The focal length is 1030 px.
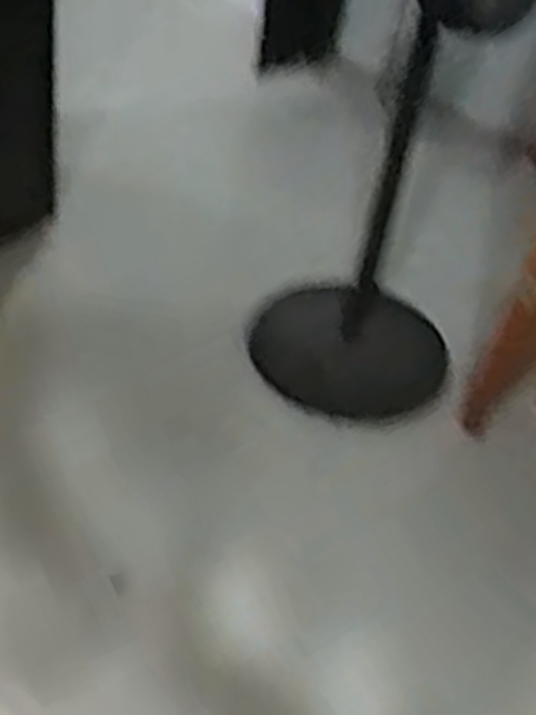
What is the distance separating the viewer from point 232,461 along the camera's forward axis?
161.9 cm

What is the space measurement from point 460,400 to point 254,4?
33.94 inches

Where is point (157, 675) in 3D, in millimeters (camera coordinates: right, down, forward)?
(-162, 466, 1495)

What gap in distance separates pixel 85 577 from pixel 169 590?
0.491ft

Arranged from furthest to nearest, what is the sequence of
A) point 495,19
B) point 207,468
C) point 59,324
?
point 59,324
point 207,468
point 495,19

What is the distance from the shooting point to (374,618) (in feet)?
4.823

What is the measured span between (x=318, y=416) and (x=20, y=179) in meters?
0.561

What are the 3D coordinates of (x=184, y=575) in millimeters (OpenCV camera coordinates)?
(-129, 336, 1577)

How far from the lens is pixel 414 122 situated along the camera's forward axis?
4.464ft

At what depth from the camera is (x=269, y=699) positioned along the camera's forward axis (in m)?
1.414

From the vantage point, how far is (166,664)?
150.4 cm

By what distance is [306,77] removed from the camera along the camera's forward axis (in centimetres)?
178.1

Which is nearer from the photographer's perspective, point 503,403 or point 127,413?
point 503,403

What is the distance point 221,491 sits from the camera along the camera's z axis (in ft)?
5.331

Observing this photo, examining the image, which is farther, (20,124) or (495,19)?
(20,124)

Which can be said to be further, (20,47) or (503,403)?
(20,47)

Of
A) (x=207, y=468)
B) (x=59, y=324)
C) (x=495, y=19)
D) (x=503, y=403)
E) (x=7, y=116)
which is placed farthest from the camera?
(x=59, y=324)

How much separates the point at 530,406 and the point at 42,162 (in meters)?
0.795

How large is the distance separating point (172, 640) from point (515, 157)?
0.852 meters

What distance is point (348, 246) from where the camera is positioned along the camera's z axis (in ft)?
5.084

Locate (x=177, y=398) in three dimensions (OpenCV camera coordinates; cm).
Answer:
(-15.0, 6.8, 170.5)

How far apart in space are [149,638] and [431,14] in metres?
0.957

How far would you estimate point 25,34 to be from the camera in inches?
58.21
